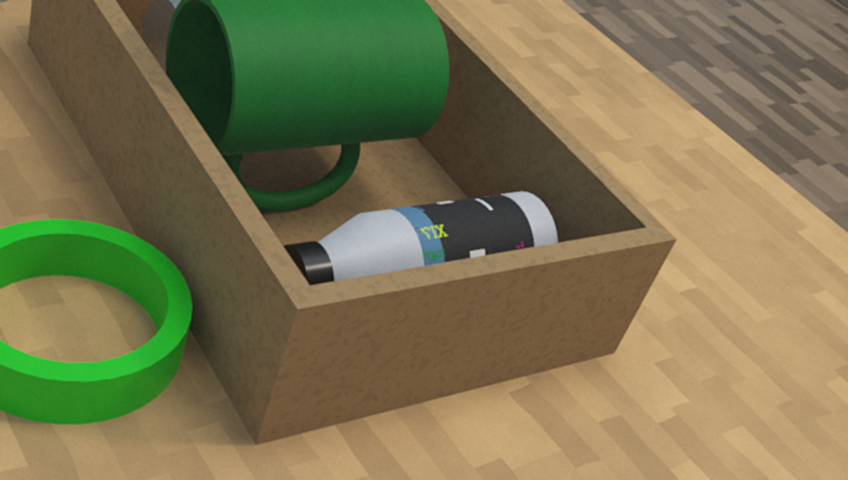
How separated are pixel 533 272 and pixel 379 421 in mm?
91

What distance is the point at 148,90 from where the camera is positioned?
19.63 inches

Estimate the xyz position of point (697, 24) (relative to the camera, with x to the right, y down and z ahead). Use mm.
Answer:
(722, -569, 3007)

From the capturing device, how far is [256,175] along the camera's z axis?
1.942ft

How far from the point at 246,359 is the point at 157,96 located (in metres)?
0.124

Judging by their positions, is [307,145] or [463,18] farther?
[463,18]

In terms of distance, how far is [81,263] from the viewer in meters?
0.495

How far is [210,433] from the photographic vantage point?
453mm

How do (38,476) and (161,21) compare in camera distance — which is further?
(161,21)

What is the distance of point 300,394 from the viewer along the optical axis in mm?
448

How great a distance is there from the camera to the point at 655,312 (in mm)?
607

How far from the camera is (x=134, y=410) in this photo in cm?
45.1

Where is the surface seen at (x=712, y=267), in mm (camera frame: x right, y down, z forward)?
(167, 16, 658)

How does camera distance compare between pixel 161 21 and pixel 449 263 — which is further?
pixel 161 21

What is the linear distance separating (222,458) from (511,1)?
520 mm

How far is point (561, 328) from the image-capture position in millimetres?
524

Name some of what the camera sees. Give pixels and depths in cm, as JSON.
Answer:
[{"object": "mug", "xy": [307, 79], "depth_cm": 50.6}]

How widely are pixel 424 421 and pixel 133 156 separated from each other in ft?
0.591
